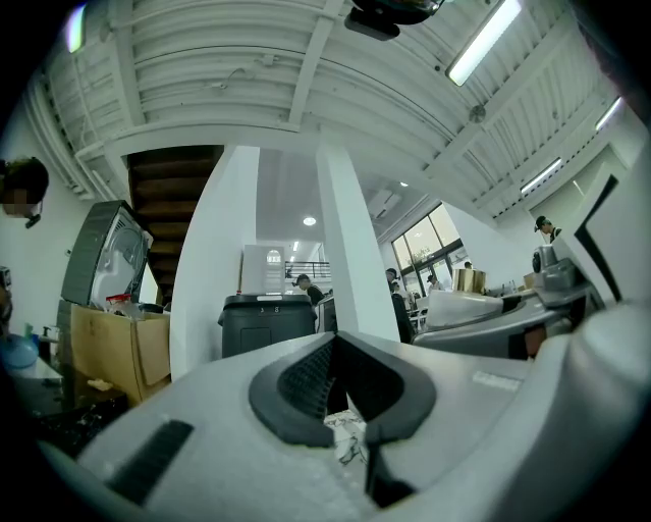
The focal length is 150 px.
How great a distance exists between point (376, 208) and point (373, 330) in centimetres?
577.6

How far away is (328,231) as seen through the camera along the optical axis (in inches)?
38.56

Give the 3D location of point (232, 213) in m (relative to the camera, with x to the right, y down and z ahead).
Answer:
(-0.915, -0.465, 1.358)

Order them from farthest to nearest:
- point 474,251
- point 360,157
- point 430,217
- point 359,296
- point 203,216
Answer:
point 430,217, point 474,251, point 360,157, point 203,216, point 359,296

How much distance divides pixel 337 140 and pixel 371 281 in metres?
1.345

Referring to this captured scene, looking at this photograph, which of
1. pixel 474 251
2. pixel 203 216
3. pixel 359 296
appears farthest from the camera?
pixel 474 251

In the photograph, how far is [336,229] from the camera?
0.838 meters

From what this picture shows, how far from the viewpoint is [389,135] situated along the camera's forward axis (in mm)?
1367

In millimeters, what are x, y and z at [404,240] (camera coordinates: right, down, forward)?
(3727, -982, 6693)

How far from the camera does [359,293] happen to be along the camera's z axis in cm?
66.4

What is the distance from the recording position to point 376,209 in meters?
5.622

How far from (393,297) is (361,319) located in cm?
84.1

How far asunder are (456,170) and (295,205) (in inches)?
206.51

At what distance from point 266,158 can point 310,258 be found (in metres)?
4.364

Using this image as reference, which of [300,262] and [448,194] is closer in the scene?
[448,194]

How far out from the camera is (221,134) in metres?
0.982

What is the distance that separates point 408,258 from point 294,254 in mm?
5123

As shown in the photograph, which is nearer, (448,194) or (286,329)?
(286,329)

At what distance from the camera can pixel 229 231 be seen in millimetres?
1326

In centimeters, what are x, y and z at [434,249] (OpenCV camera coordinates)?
(439.9, -47.0, 541.8)

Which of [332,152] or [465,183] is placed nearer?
[332,152]

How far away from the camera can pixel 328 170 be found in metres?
0.989

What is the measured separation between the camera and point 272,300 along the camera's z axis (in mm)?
775
